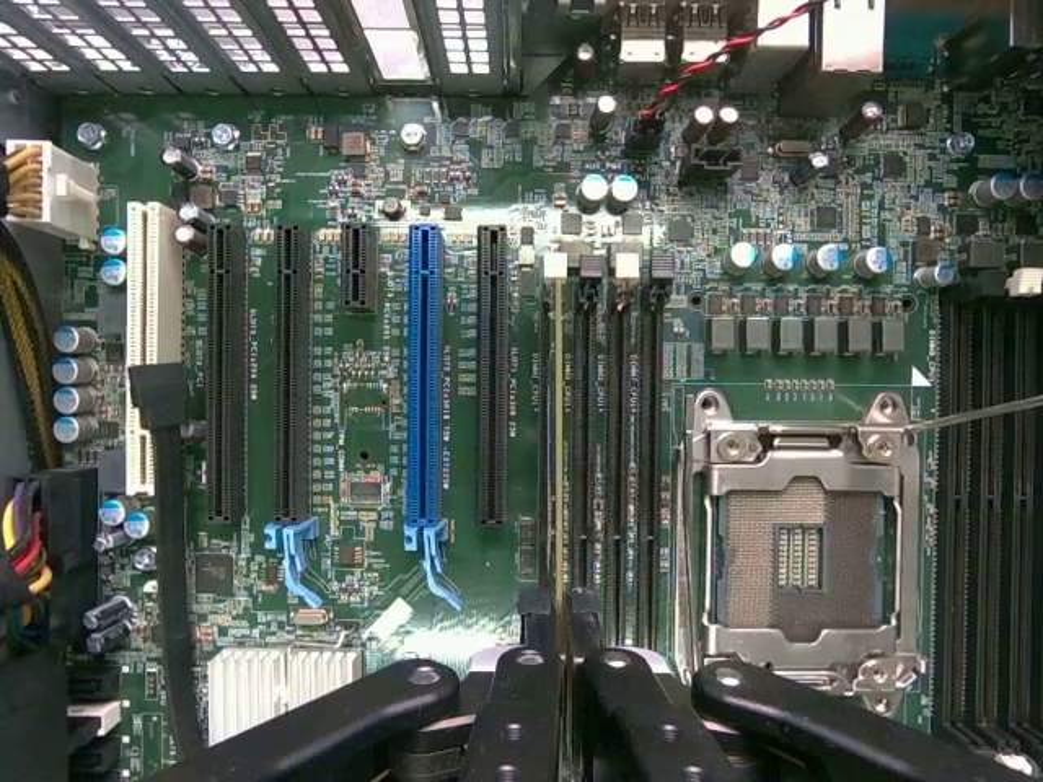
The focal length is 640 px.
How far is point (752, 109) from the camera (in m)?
0.199
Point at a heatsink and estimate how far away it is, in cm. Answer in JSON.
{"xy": [258, 683], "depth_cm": 19.2}
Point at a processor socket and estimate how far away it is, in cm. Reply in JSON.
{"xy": [802, 525], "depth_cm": 19.7}
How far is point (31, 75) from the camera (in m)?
0.187
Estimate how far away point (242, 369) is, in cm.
19.8
